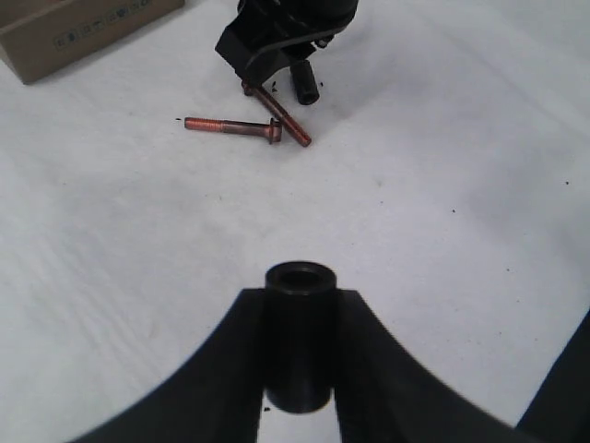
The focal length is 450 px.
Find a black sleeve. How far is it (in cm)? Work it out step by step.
Pixel: (300, 341)
Edges: (297, 414), (301, 261)
Size in pixels = sqrt((301 - 297)**2 + (414 - 261)**2) = 153 px
Actual size ~ 3.6 cm
Depth = focal length * actual size / size in pixels = 450 * 3.6 / 153 = 10.6 cm
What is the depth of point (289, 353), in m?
0.103
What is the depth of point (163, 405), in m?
0.068
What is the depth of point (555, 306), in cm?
32.7
